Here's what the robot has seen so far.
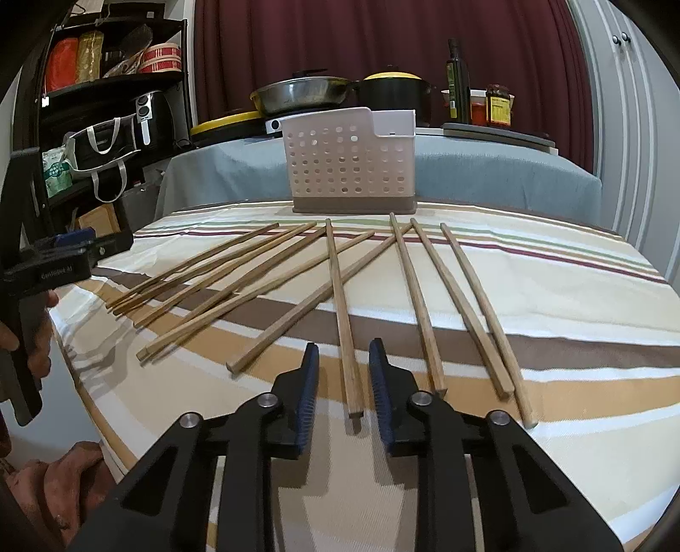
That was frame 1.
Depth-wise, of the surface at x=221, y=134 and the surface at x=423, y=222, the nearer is the surface at x=423, y=222.
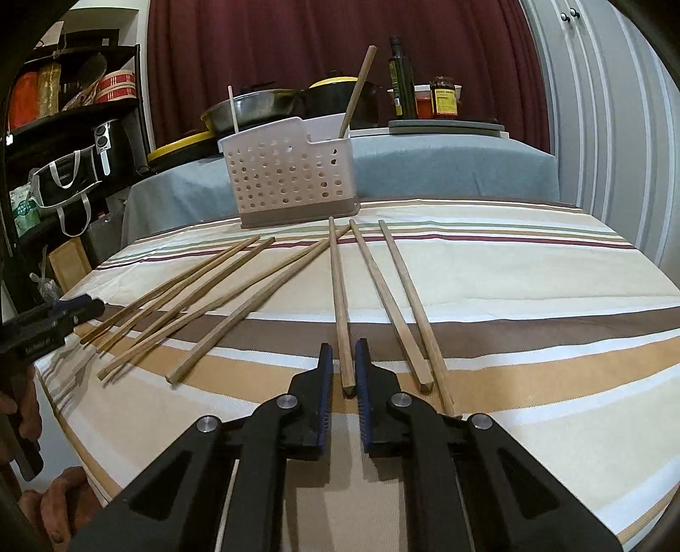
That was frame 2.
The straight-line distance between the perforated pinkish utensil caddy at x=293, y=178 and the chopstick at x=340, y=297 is 22.9 cm.
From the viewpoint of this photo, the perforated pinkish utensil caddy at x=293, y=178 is 32.8 cm away.
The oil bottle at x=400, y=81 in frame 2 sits 50.0 cm from the camera.
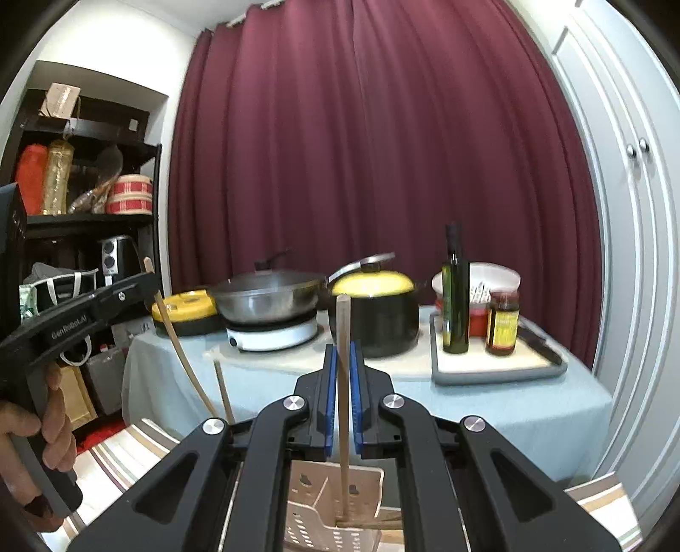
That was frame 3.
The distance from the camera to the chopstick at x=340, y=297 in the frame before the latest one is 17.1 cm.
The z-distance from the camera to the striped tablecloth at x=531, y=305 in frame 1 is 15.2 cm.
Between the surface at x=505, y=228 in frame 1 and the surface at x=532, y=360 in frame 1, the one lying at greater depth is the surface at x=505, y=228 in frame 1.
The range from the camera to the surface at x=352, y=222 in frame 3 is 95.4 cm.
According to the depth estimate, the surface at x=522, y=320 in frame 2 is 13.0 cm from the camera.
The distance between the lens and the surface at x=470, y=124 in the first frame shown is 51.8 cm.
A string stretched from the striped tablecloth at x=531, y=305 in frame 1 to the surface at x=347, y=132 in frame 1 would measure 28.5 cm.
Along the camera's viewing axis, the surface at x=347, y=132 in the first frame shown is 29.2 cm out.
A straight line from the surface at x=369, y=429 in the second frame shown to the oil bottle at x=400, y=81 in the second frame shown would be 72.6 cm long.
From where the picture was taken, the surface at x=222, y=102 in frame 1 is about 96.0 cm away.
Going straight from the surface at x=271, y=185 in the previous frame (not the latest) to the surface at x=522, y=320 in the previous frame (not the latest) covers 33.6 cm.
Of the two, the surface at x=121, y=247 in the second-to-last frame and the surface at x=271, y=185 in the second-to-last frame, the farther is the surface at x=121, y=247 in the second-to-last frame.
